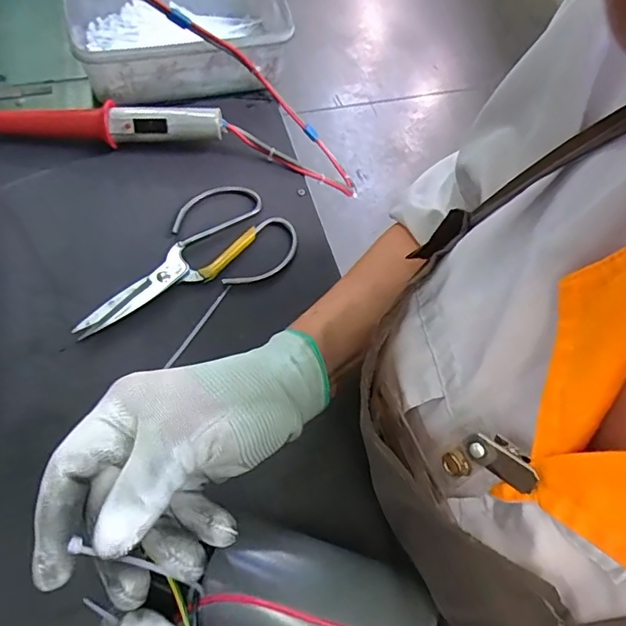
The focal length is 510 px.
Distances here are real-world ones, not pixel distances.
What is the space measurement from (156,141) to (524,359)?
41.9 cm

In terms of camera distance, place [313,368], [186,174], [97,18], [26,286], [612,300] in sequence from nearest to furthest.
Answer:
[612,300] → [313,368] → [26,286] → [186,174] → [97,18]

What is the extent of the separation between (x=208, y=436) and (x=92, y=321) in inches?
8.51

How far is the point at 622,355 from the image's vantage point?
0.542 feet

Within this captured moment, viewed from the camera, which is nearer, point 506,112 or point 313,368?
point 506,112

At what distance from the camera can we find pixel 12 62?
59.1 centimetres

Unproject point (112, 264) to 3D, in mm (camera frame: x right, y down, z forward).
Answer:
(-181, -43, 456)

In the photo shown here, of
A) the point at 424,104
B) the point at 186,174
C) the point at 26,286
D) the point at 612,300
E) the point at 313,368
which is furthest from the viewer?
the point at 424,104

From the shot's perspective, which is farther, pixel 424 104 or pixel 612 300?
pixel 424 104

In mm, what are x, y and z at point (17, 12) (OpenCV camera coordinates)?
(-395, -401, 668)

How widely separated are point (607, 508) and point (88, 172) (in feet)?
1.638

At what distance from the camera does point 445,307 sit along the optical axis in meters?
0.230

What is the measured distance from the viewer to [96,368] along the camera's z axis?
38.9 cm

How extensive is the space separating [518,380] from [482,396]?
16 mm

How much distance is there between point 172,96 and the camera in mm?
548

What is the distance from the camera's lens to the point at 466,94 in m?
1.823

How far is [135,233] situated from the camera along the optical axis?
18.52 inches

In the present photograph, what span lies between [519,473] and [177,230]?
35.9cm

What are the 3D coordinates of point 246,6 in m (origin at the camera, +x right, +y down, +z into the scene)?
(-0.080, -0.366, 0.611)

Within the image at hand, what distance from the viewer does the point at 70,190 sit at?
1.581ft

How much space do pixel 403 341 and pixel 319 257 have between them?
0.778 feet

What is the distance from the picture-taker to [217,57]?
513mm
